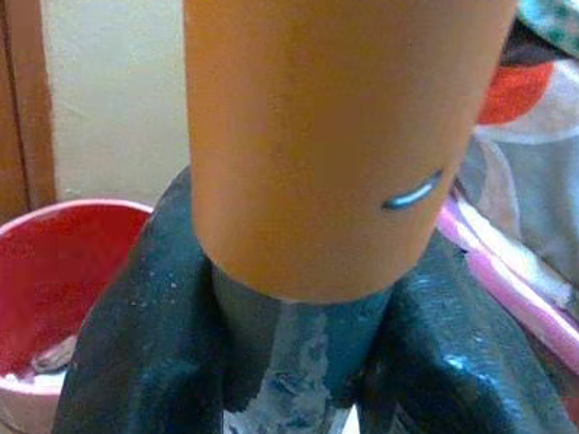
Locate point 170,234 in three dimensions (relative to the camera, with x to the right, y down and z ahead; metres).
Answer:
(-0.014, 0.002, 0.071)

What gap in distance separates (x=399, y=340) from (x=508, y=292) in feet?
2.386

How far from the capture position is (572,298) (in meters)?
0.704

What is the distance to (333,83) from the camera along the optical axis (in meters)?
0.051

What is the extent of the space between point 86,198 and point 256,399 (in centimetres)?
78.0

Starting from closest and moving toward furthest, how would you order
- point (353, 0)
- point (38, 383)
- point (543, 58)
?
point (353, 0), point (543, 58), point (38, 383)

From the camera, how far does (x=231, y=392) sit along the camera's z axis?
77 millimetres

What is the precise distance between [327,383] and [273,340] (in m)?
0.012

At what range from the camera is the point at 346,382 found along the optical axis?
2.98 inches

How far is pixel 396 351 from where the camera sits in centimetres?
6.8

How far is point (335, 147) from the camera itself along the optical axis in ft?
0.184

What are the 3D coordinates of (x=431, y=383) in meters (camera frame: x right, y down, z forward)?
(0.014, 0.017, 0.064)

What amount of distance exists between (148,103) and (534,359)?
28.99 inches

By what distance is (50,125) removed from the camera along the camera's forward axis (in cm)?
68.9

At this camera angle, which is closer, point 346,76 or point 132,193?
point 346,76

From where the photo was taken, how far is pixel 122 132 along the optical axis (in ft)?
2.501

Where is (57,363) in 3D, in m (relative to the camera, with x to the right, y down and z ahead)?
(-0.342, 0.217, 0.853)

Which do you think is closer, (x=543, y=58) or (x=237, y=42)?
(x=237, y=42)

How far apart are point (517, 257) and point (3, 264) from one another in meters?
0.639

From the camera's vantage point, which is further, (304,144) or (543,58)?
(543,58)

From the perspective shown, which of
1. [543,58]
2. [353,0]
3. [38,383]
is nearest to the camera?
[353,0]

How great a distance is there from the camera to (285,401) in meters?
0.075

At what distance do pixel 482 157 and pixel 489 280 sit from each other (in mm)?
154
